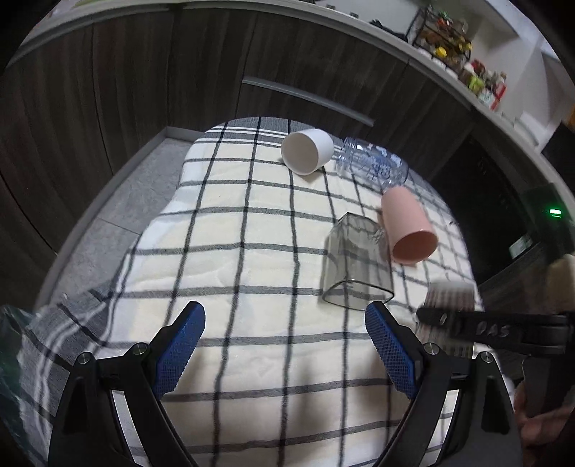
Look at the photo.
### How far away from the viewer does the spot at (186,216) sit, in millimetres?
238 millimetres.

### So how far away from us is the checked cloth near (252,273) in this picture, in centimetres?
22.4 centimetres.

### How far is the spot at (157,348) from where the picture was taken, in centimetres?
6.8 centimetres.

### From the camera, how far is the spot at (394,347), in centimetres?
7.6 centimetres.

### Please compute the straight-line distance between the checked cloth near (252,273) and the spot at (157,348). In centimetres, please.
15.7 centimetres.

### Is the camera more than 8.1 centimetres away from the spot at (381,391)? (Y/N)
Y.

